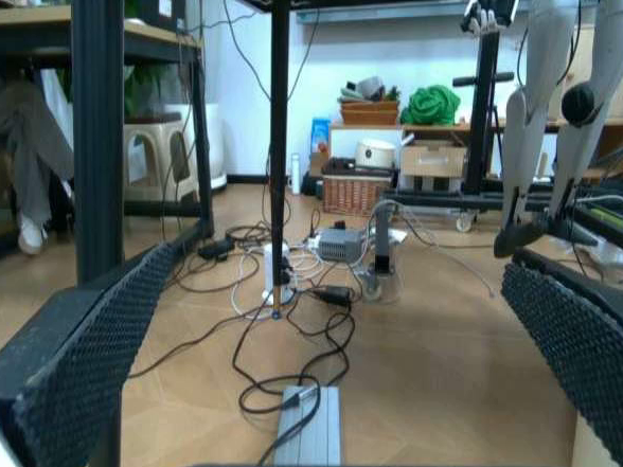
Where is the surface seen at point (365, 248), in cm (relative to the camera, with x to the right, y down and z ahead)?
(23.4, 5.0, 150.4)

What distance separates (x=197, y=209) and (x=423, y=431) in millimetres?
1440

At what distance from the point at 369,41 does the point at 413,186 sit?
2.841 feet

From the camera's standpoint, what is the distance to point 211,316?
1163 millimetres

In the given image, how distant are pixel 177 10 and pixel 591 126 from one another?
1627mm

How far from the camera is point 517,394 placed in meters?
0.86

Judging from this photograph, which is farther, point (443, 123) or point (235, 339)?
point (443, 123)

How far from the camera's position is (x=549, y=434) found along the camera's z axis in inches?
29.71

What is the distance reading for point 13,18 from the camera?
0.98m

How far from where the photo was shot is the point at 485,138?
1731mm

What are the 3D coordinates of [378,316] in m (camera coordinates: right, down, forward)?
(0.228, 0.211, 1.162)

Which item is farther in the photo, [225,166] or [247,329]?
[225,166]

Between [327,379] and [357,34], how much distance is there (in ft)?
6.55

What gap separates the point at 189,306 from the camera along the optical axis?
120.9 centimetres

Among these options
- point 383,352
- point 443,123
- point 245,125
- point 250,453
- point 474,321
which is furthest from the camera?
point 245,125

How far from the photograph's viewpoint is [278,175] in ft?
3.31

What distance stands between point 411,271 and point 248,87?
69.30 inches

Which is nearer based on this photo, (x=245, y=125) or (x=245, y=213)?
(x=245, y=213)

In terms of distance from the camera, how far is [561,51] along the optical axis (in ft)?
4.29

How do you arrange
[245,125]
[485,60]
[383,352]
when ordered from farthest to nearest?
[245,125]
[485,60]
[383,352]

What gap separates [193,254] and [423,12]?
6.116 feet

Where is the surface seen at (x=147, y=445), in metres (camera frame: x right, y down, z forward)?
(-0.358, 0.347, 0.736)

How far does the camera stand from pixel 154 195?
2120mm
